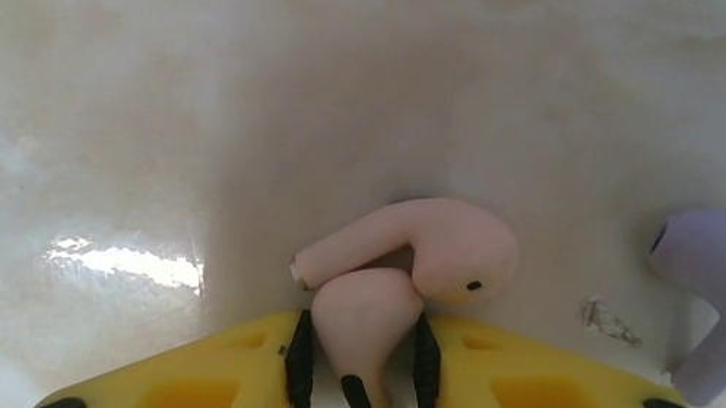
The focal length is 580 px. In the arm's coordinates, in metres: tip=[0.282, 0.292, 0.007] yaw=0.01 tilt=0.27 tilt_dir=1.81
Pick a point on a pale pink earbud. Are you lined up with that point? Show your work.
Pale pink earbud: at (364, 329)
Spot straight below the gripper: (366, 339)
Error right in the image ~ 0.001 m
Error up in the image ~ 0.007 m
Image right, in the arm's axes = (cos(yaw), sin(yaw)) = (cos(0.01), sin(0.01)) = (1.000, 0.010)
Image up, in the arm's axes = (-sin(yaw), cos(yaw)) = (-0.010, 1.000)
Move = error right * image right + error up * image up = 0.001 * (1.000, 0.010) + 0.007 * (-0.010, 1.000) = (0.001, 0.007) m
Target = tip + move = (0.282, 0.292) + (0.001, 0.007) = (0.283, 0.299) m
Distance to move = sqrt(0.001**2 + 0.007**2) = 0.007 m
Lined up (within 0.02 m)? 0.007 < 0.02, so yes
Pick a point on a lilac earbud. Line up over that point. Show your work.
Lilac earbud: at (719, 282)
Spot straight below the gripper: (366, 339)
Error right in the image ~ 0.049 m
Error up in the image ~ 0.016 m
Image right, in the arm's axes = (cos(yaw), sin(yaw)) = (cos(0.01), sin(0.01)) = (1.000, 0.010)
Image up, in the arm's axes = (-sin(yaw), cos(yaw)) = (-0.010, 1.000)
Move = error right * image right + error up * image up = 0.049 * (1.000, 0.010) + 0.016 * (-0.010, 1.000) = (0.049, 0.016) m
Target = tip + move = (0.282, 0.292) + (0.049, 0.016) = (0.331, 0.308) m
Distance to move = sqrt(0.049**2 + 0.016**2) = 0.052 m
Lined up before the move (within 0.02 m)? 0.052 >= 0.02, so no
